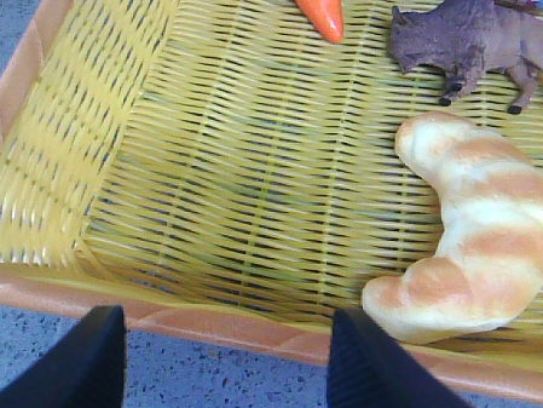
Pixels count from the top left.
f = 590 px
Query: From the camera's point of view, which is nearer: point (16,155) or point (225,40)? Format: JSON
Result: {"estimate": "point (16,155)"}
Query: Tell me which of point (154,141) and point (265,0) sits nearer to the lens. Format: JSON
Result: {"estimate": "point (154,141)"}
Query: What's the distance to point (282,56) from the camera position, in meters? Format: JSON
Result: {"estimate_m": 0.332}
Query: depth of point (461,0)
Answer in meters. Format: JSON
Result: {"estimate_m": 0.325}
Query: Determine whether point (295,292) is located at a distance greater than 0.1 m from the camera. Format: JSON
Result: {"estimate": true}
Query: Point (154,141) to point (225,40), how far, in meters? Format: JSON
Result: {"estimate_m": 0.076}
